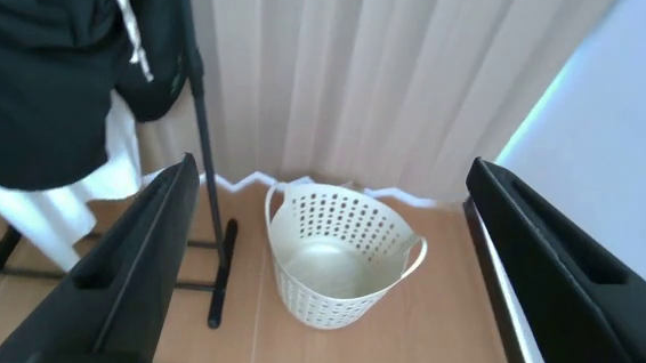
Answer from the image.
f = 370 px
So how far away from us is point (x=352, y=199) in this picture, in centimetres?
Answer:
120.2 centimetres
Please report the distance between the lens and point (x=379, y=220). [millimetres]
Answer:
1210 millimetres
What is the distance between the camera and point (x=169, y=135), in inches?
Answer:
50.6 inches
